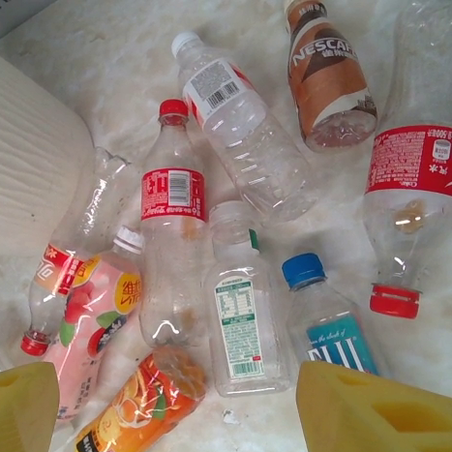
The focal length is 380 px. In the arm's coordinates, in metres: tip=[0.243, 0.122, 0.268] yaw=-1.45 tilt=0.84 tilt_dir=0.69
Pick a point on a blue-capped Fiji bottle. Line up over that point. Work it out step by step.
Blue-capped Fiji bottle: pixel (324, 324)
Where the gripper would land: (326, 344)
Gap right in the image ≈ -0.001 m
Gap up in the image ≈ 0.013 m
Image right, in the arm's axes = (cos(yaw), sin(yaw)) = (cos(-1.45), sin(-1.45)) = (0.121, -0.993)
Image up, in the arm's axes = (-sin(yaw), cos(yaw)) = (0.993, 0.121)
Move = gap right * image right + gap up * image up = -0.001 * (0.121, -0.993) + 0.013 * (0.993, 0.121) = (0.013, 0.003) m
Goal = tip + move = (0.243, 0.122) + (0.013, 0.003) = (0.256, 0.125) m
Length of the move = sqrt(0.013^2 + 0.003^2) = 0.013 m
Lined up already (within 0.02 m)? 0.013 < 0.02, so yes
